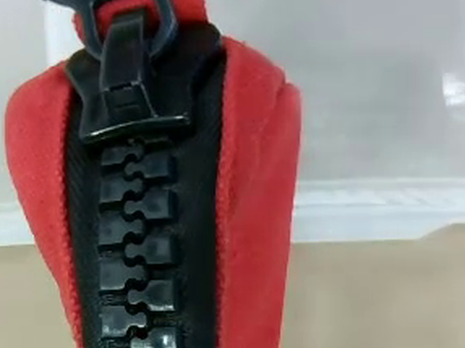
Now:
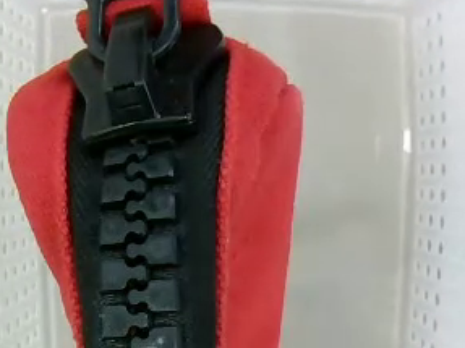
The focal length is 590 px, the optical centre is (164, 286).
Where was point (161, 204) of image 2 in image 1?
moved
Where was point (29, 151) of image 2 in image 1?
on the gripper
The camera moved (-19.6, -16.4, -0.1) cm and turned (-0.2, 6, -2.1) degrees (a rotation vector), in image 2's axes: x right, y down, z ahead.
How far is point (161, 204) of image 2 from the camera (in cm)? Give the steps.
In image 1: it moved, so can't triangulate
Estimated depth ≈ 9.4 cm
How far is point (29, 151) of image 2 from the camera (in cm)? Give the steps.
In image 1: it moves with the camera, so can't triangulate
Estimated depth ≈ 11.3 cm
